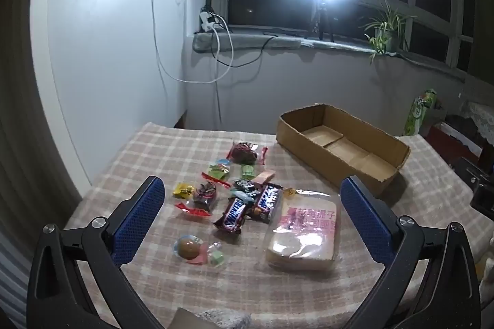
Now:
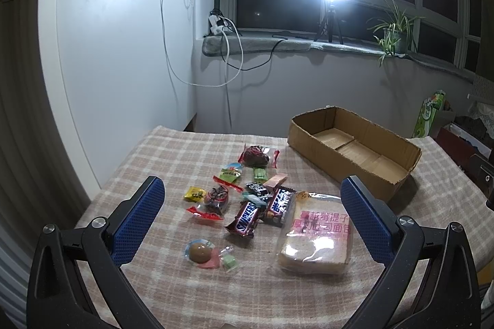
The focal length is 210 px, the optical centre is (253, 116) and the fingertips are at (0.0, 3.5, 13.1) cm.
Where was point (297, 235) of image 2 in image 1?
[284, 231]
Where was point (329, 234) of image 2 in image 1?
[315, 231]
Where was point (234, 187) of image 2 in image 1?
[222, 184]
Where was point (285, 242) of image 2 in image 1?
[272, 238]
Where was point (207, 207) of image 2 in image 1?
[196, 203]
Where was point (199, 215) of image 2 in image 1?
[188, 212]
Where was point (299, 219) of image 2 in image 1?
[286, 215]
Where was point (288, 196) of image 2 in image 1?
[276, 193]
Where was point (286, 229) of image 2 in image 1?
[273, 225]
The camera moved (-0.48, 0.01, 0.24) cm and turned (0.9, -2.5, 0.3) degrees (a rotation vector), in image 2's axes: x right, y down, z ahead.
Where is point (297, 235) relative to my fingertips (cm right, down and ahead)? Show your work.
Same point in image 1: (284, 231)
Lens distortion: too large to triangulate
Depth ≈ 22.1 cm
Right of the camera ≈ 5.3 cm
Down from the camera ≈ 14.4 cm
From the fingertips = (right, down, depth) - fingertips = (5.3, 14.4, 22.1) - (0.0, 3.5, 13.1) = (5.3, 10.9, 9.0) cm
Would closing now pinch that exact spot? no
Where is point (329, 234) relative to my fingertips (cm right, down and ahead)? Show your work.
Same point in image 1: (315, 231)
Lens distortion: too large to triangulate
Depth ≈ 21.5 cm
Right of the camera ≈ 9.2 cm
Down from the camera ≈ 14.4 cm
From the fingertips = (right, down, depth) - fingertips = (9.2, 14.4, 21.5) - (0.0, 3.5, 13.1) = (9.2, 10.9, 8.4) cm
Would closing now pinch that exact spot? no
